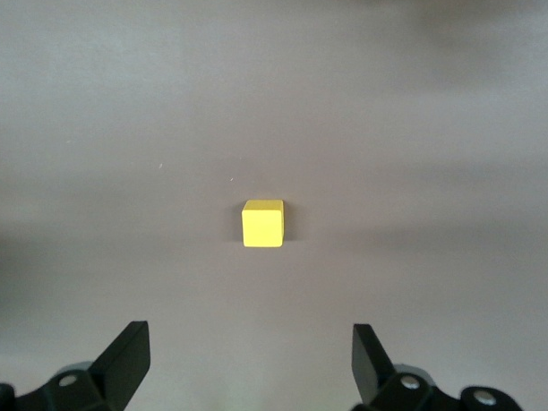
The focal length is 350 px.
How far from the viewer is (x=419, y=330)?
0.517 meters

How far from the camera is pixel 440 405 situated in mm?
100

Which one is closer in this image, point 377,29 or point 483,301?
point 377,29

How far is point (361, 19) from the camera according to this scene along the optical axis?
401mm

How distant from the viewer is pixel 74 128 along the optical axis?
467mm

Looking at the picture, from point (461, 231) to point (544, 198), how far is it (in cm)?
11.0

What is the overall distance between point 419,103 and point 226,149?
0.818 feet

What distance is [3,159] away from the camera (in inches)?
19.23

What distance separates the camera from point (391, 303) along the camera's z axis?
507 mm

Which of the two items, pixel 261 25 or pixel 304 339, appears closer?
pixel 261 25

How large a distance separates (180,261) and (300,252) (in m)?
0.178

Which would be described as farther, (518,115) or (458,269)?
(458,269)

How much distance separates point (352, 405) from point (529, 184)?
1.412 feet

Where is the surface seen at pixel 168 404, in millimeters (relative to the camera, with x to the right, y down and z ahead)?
(-184, 348, 601)

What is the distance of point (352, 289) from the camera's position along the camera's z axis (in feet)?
1.658

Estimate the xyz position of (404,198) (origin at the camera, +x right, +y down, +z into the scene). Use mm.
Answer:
(174, -10, 459)

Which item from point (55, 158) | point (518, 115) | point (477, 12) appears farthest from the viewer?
point (55, 158)

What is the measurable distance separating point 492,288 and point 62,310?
66.0 cm

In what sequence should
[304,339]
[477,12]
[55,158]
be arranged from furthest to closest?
[304,339] > [55,158] > [477,12]

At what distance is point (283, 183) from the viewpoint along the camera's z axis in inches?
18.36

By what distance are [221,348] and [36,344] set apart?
0.318 m

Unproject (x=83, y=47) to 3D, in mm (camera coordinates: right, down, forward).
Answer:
(-240, -200, 435)

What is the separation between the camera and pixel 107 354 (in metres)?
0.121
